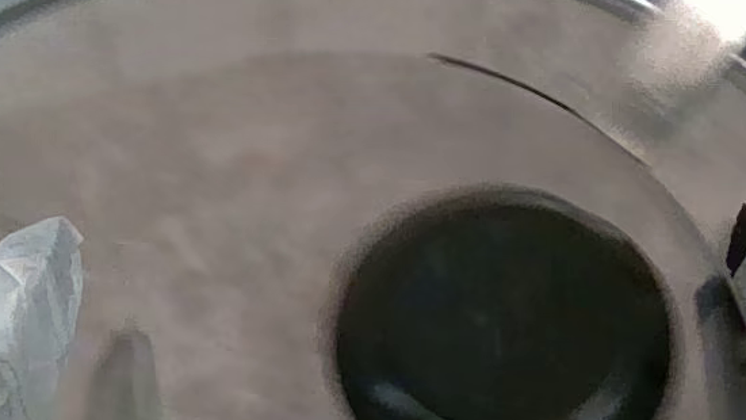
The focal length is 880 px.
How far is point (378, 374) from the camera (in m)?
0.113
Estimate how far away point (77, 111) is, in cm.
16.5
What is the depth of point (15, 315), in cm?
10.2
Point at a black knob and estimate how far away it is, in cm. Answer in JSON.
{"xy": [502, 342], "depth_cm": 11.3}
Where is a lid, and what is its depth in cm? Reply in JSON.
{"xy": [221, 153], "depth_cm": 16.0}
